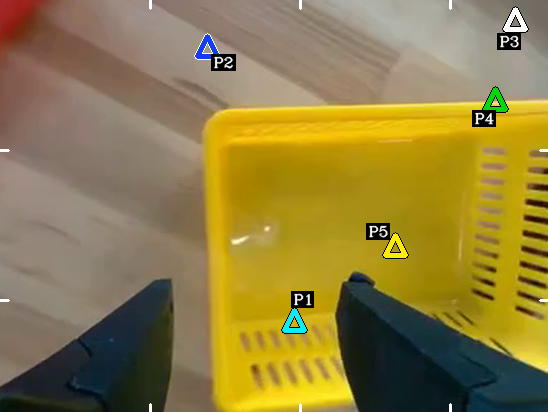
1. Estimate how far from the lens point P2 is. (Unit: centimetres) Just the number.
20.9
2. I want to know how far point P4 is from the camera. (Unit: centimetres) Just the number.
25.1
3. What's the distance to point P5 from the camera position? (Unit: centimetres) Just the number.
24.7
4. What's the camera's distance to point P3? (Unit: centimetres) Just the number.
24.7
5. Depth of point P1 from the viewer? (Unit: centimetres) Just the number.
23.7
